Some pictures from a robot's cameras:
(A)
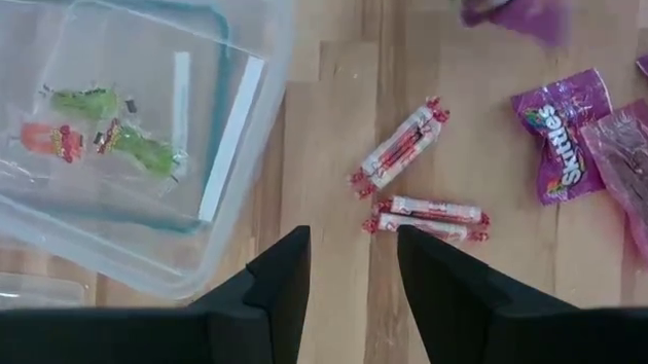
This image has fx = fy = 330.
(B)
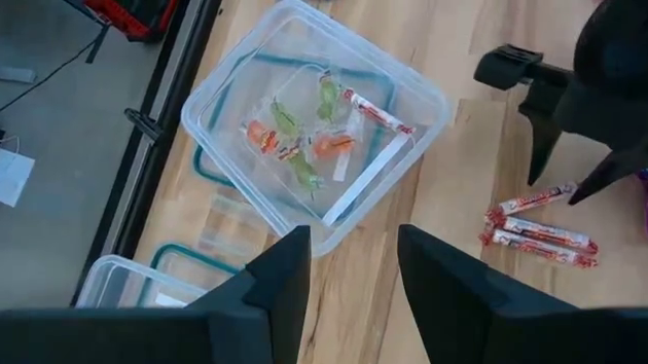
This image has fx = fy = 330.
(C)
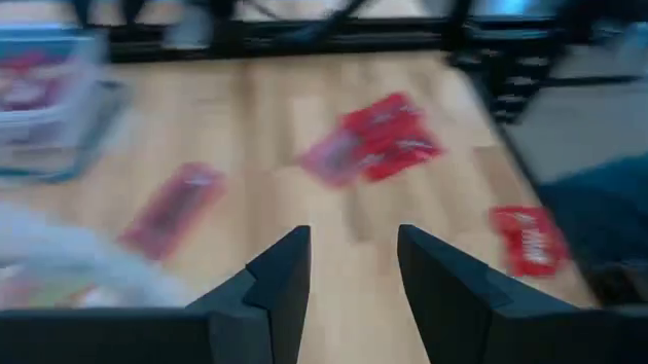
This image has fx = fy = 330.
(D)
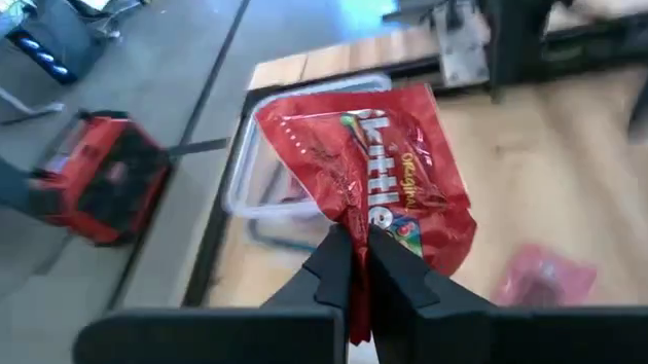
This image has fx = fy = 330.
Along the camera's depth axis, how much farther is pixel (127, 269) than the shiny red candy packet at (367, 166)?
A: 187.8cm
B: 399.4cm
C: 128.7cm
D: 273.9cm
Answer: C
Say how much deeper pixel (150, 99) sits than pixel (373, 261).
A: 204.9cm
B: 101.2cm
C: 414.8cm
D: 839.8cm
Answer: A
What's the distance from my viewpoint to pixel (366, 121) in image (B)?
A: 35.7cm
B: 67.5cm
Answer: A
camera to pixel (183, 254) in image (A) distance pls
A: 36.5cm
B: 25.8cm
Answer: B
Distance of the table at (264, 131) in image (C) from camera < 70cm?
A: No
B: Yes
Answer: B
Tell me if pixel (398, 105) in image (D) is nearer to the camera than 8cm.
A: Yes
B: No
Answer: B
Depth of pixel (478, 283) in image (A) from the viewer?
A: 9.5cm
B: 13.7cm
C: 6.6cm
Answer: C
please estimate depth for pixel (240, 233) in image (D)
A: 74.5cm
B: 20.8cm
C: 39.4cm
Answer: C
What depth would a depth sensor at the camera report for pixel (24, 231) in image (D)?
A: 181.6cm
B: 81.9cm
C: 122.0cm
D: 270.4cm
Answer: A
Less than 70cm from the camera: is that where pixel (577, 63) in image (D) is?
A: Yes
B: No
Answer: A
